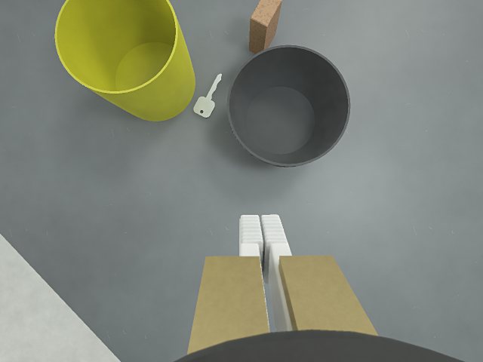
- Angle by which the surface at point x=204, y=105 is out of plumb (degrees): 90 deg
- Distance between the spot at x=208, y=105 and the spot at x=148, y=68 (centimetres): 8.3 centimeters
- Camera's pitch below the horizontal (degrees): 87 deg
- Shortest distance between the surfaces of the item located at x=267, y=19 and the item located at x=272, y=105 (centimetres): 2.0 centimeters
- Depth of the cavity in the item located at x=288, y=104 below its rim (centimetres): 4.8 centimeters
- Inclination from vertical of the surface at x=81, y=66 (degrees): 1 deg
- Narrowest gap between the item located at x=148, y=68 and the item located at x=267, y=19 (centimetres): 6.7 centimeters
